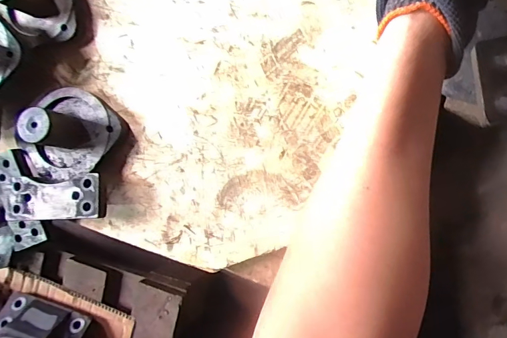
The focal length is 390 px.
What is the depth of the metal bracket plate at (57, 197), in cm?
50.4
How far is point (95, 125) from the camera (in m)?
0.475
